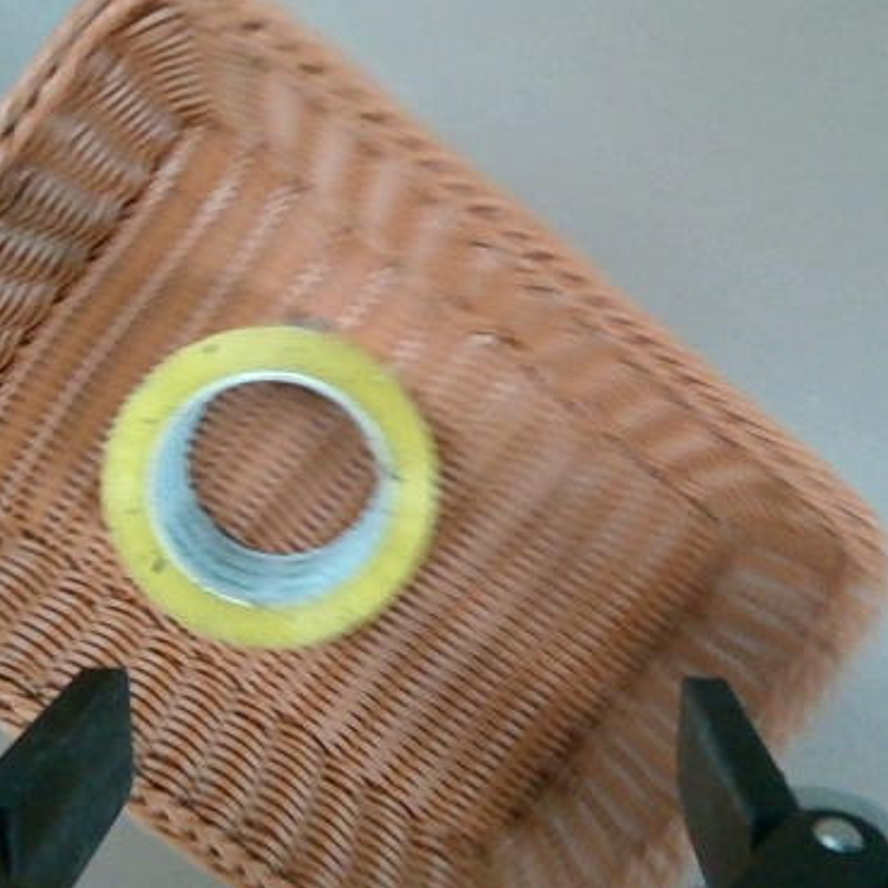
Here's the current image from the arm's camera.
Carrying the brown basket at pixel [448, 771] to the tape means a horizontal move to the left in the frame.
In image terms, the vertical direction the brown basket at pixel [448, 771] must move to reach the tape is up.
